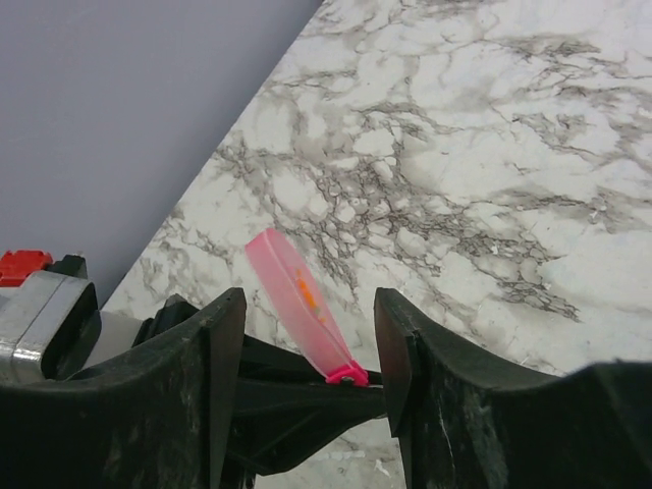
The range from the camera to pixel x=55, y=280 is 6 inches.
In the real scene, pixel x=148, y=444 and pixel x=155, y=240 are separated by 24 inches, point to point.
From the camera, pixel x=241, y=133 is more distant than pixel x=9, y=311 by 19 inches.
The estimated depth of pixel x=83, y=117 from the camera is 21 inches.
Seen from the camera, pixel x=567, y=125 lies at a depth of 15 inches.
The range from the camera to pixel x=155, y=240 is 25 inches.
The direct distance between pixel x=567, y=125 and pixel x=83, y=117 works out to 23 inches.
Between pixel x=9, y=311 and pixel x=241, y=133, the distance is 20 inches.
